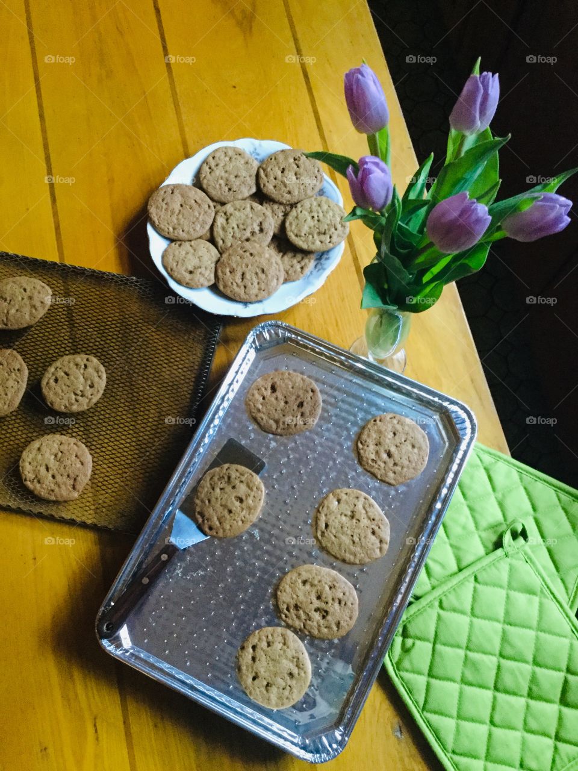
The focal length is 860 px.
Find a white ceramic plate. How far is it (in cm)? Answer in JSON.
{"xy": [212, 293], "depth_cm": 99.4}
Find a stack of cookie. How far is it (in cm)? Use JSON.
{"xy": [247, 223], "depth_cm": 101.1}
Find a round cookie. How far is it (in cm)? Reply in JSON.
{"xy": [318, 602], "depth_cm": 88.7}
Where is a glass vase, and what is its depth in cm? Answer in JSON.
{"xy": [385, 338], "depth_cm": 92.5}
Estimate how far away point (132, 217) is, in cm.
106.1
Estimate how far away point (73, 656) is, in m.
0.89
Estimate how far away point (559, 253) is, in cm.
136.2
